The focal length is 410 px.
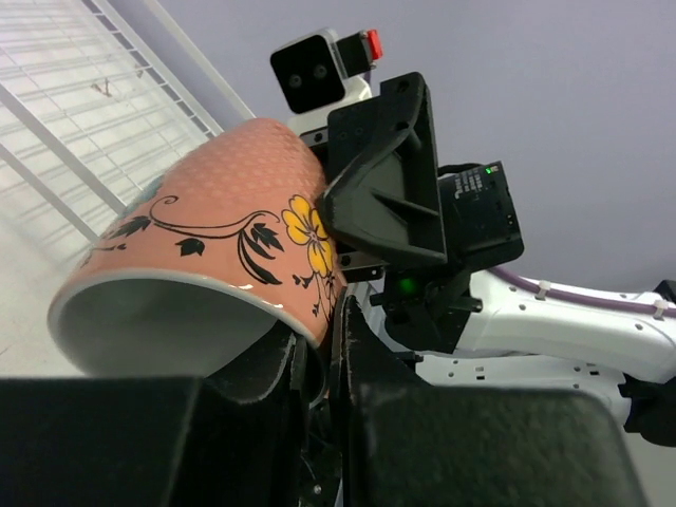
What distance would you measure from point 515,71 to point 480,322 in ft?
1.234

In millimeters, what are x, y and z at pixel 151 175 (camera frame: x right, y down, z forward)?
(-238, -100, 504)

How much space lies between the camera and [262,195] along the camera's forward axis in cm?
12.4

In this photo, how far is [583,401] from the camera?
34 millimetres

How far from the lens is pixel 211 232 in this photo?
0.107m

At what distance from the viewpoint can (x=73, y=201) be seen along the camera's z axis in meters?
0.412

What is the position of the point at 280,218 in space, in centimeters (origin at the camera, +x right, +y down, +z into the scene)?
(-1.9, -1.1, 12.2)

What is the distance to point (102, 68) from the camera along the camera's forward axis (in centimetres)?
52.5

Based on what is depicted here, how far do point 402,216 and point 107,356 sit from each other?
5.15 inches

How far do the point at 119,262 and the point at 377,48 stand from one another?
0.230 meters

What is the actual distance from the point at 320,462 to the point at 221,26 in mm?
591

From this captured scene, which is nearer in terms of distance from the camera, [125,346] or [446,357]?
[125,346]

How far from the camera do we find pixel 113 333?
0.434 ft

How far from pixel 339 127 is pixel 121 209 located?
0.210 metres

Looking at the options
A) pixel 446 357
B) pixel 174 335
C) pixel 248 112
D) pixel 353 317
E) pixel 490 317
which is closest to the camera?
pixel 353 317

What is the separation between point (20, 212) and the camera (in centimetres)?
36.9

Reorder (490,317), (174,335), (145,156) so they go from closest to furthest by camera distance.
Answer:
(174,335) < (490,317) < (145,156)

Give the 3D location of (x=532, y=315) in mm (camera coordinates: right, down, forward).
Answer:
(150, 46, 326)

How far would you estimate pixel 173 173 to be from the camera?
5.17 inches

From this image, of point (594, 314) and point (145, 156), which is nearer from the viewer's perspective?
point (594, 314)

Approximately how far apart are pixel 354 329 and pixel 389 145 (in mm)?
104

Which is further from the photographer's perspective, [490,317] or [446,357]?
[446,357]

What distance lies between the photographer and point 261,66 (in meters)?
0.593
